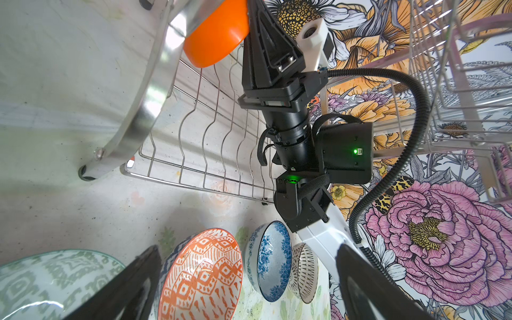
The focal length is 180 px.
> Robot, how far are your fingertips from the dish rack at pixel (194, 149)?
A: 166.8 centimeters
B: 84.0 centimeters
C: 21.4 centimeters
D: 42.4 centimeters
C
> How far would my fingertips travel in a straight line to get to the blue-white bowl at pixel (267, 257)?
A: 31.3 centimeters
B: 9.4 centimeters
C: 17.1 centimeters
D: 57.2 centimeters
A
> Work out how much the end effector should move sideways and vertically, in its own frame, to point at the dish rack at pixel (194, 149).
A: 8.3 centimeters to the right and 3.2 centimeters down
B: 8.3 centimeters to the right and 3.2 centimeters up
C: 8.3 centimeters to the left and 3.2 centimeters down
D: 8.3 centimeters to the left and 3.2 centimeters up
C
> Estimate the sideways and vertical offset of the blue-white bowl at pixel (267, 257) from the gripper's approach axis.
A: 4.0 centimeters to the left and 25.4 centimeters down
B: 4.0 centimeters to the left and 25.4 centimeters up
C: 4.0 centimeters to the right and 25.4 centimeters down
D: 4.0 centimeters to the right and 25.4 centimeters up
C
